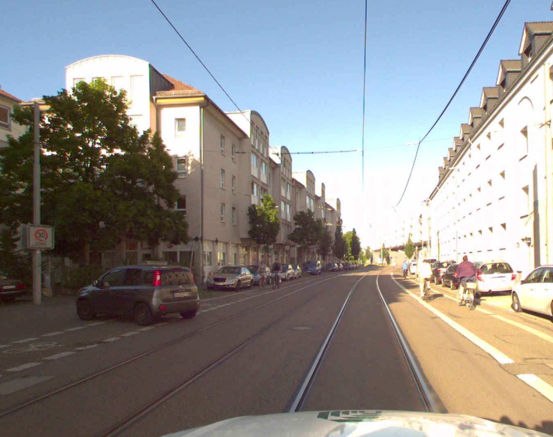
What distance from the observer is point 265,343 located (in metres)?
7.39

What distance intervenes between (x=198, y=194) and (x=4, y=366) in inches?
902

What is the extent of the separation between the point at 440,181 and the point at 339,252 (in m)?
33.2

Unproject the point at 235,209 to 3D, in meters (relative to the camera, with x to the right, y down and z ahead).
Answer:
(-3.25, -0.72, 35.95)

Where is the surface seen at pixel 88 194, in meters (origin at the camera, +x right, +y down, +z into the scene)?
(-8.07, -0.92, 19.47)

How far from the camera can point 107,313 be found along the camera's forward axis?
1119 centimetres

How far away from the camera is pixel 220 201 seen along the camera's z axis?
3282 cm

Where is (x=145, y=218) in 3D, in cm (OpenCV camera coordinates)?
(-631, 11, 2146)

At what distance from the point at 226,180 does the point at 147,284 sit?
2420 cm

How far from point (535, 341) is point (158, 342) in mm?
7381

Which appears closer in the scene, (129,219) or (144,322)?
(144,322)

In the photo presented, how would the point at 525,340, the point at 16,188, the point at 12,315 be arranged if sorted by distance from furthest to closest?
the point at 16,188 → the point at 12,315 → the point at 525,340

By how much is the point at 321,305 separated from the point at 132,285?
609 cm

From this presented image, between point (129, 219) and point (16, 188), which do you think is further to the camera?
point (16, 188)

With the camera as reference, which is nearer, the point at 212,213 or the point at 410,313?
the point at 410,313

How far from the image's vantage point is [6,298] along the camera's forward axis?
18.3 meters

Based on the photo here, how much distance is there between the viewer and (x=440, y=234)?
4652 cm

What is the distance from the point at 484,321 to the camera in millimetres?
9268

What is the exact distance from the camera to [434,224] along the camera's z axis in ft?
171

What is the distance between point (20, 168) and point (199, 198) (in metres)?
9.81

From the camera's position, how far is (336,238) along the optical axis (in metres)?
76.6

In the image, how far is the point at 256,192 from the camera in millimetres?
39687

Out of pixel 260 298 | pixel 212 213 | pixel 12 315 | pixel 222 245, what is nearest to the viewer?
pixel 12 315
